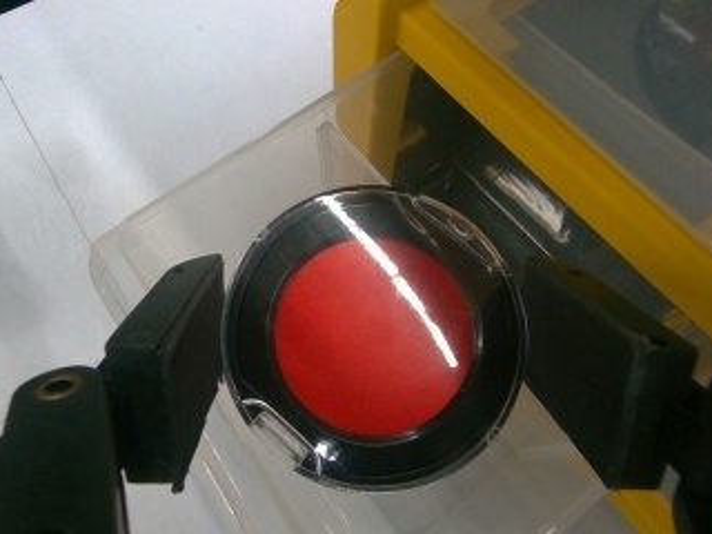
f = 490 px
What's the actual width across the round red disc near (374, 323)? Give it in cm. Roughly 3.3 centimetres.
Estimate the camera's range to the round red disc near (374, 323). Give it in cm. Roughly 8.2 centimetres.
